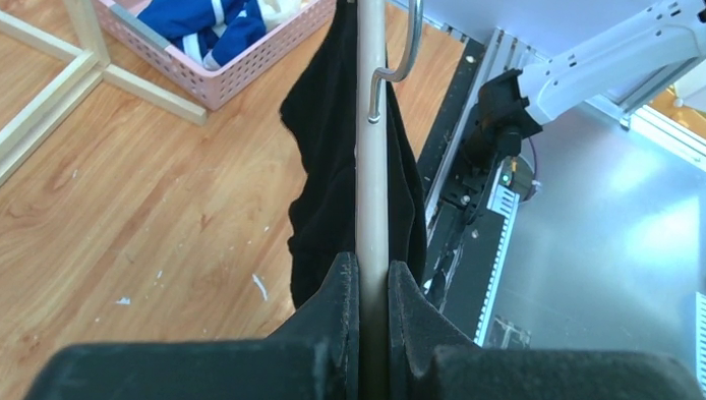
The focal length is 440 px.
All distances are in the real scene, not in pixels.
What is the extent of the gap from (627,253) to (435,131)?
1.179 ft

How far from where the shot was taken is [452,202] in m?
0.613

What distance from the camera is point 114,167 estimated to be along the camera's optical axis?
521 mm

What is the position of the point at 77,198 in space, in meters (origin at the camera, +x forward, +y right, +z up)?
(0.495, -0.299, 0.001)

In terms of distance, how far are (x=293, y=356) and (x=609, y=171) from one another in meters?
0.832

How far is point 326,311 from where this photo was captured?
0.309ft

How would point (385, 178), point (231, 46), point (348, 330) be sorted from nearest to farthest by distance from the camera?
point (348, 330), point (385, 178), point (231, 46)

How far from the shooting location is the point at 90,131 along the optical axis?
0.531 m

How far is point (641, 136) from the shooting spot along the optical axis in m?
0.797

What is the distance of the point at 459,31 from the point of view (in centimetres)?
85.6

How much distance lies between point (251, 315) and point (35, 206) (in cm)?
25.4

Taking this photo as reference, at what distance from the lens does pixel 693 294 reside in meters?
0.660

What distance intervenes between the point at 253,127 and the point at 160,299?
0.244m

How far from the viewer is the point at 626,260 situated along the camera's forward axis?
65.5 cm

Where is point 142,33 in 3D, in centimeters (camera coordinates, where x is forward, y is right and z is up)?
(51.2, -23.6, 18.8)

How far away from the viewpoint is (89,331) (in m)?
0.441

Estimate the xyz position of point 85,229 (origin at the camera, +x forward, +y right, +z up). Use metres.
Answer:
(0.482, -0.284, -0.032)

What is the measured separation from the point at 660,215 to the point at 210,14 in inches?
30.21

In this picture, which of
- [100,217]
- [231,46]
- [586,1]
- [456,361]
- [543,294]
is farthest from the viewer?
[586,1]

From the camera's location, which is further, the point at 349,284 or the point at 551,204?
the point at 551,204

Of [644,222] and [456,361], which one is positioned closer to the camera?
[456,361]

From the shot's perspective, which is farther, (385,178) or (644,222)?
(644,222)

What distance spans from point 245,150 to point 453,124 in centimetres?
32.2
